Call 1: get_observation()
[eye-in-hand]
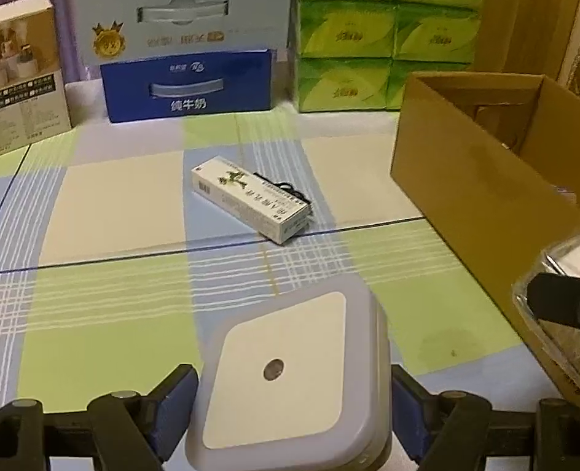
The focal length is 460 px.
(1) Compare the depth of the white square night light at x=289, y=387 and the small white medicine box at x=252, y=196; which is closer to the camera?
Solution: the white square night light
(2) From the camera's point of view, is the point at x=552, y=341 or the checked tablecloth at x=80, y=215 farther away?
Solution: the checked tablecloth at x=80, y=215
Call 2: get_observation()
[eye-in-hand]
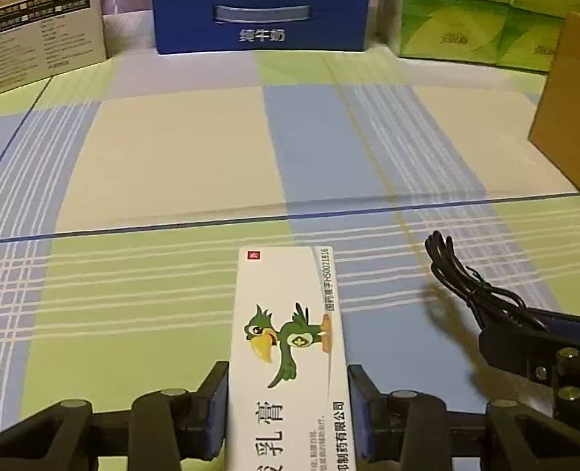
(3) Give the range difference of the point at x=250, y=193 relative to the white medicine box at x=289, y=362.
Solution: 5.9 in
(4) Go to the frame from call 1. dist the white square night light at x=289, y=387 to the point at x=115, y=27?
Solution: 21.0 in
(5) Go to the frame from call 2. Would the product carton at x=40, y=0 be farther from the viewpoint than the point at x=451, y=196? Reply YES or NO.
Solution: YES
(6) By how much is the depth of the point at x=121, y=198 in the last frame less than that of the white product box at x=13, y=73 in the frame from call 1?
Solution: 7.6 in
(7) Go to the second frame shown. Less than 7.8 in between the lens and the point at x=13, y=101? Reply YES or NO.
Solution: NO
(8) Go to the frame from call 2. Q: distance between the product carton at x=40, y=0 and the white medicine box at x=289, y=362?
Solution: 16.5 in
